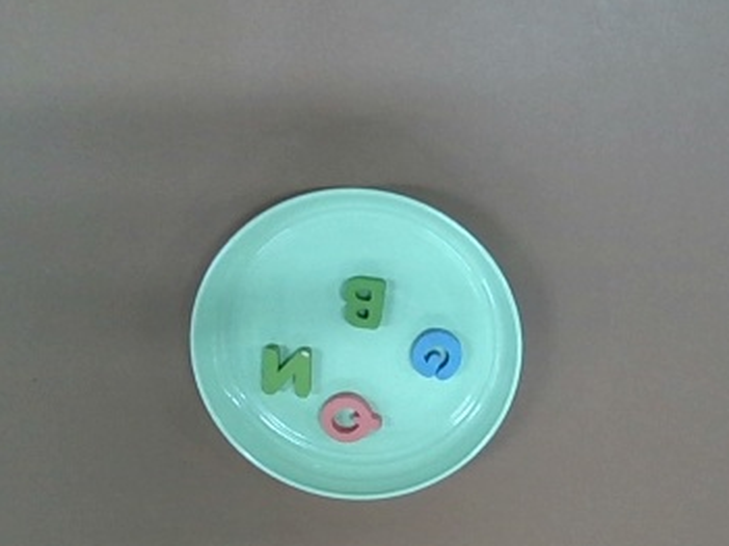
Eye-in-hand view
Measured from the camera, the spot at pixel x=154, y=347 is 52.1 cm away.
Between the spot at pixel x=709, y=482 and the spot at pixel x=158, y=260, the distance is 38.5 cm.
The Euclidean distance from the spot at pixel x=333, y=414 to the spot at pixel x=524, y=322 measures 13.5 cm.
